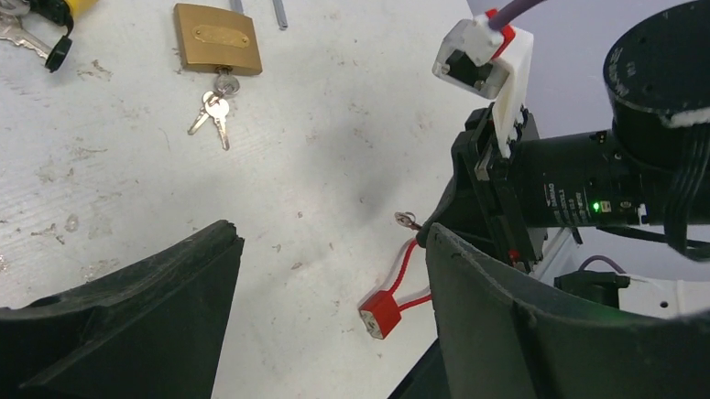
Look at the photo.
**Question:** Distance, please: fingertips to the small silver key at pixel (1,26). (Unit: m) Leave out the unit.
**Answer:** 0.250

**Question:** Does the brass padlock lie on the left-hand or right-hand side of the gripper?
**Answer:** left

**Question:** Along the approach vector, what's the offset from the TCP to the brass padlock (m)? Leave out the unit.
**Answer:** 0.212

